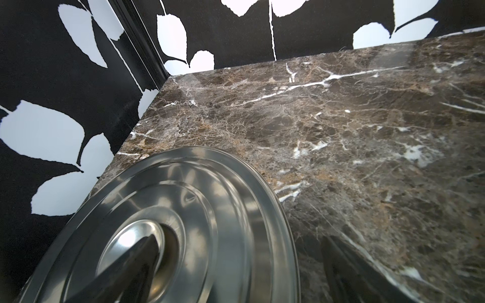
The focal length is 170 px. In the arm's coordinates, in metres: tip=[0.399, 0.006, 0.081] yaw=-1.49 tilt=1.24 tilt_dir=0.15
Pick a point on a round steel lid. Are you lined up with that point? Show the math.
Round steel lid: pixel (192, 197)
Where the gripper would land if lowered straight down: (253, 268)
Gap right in the image ≈ -0.065 m
Gap up in the image ≈ 0.065 m
Image right, in the arm's axes = (cos(yaw), sin(yaw)) = (cos(-1.49), sin(-1.49)) = (0.081, -0.997)
Image up, in the arm's axes = (-sin(yaw), cos(yaw)) = (0.997, 0.081)
Move = gap right × image right + gap up × image up = -0.065 × (0.081, -0.997) + 0.065 × (0.997, 0.081) = (0.060, 0.070) m
New position = tip + move = (0.399, 0.006) + (0.060, 0.070) = (0.459, 0.076) m
Distance to move = √(0.060² + 0.070²) = 0.092 m
Lined up (within 0.02 m)? 0.092 ≥ 0.02, so no
